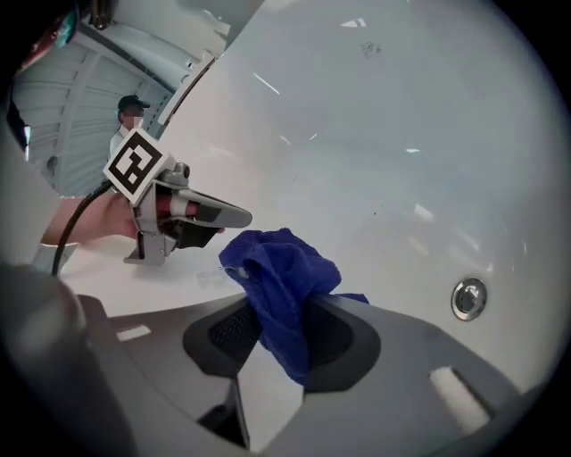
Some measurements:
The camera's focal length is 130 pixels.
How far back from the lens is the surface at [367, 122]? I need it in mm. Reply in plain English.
Looks like 260 millimetres.
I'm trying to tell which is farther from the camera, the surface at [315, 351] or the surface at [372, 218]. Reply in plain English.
Farther: the surface at [372, 218]
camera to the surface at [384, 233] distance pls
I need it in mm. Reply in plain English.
Looks like 239 millimetres.
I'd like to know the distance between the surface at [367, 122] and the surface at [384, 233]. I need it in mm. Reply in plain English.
About 279 millimetres apart.
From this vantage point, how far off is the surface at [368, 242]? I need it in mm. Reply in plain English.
255 millimetres from the camera.
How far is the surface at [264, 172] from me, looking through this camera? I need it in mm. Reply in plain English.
567 millimetres or so.
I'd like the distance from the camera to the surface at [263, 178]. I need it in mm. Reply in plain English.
I'd say 567 millimetres.
